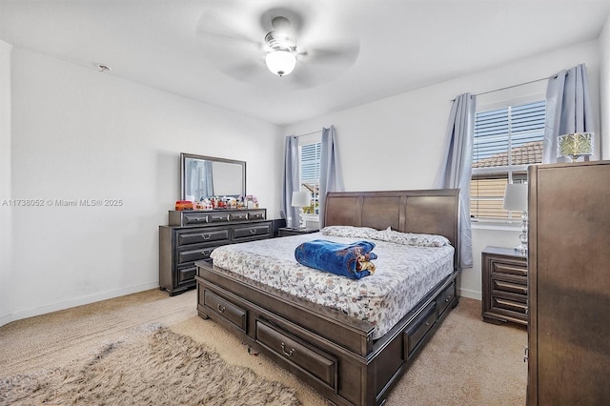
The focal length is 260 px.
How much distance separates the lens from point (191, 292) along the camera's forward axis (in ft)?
12.0

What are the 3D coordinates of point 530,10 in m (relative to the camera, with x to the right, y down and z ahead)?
(1.93, -1.65, 2.21)

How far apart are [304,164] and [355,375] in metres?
4.39

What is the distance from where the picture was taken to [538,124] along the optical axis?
2953 millimetres

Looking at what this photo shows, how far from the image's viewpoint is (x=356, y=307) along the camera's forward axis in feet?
5.21

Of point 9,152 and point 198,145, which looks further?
point 198,145

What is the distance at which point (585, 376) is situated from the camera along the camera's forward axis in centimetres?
112

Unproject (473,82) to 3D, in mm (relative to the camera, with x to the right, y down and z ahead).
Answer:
(2179, -1562, 3332)

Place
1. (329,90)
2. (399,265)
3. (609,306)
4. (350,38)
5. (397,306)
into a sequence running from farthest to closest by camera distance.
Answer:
1. (329,90)
2. (350,38)
3. (399,265)
4. (397,306)
5. (609,306)

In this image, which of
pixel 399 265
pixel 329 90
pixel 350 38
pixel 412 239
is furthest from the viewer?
pixel 329 90

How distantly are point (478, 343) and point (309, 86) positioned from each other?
327cm

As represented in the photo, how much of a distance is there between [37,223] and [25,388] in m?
1.91

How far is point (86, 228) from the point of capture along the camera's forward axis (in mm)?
3225

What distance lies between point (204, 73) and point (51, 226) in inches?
101

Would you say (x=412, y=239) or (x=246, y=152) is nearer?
(x=412, y=239)

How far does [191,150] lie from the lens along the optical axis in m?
4.19

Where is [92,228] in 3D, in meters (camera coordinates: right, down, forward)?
(-2.70, 0.32, 3.27)

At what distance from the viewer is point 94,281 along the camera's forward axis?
3.29 meters

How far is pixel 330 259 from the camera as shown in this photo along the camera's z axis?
185 cm

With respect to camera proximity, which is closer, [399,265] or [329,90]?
[399,265]

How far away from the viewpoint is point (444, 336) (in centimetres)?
245

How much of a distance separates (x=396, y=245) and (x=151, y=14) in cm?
333

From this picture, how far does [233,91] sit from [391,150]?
2611 mm
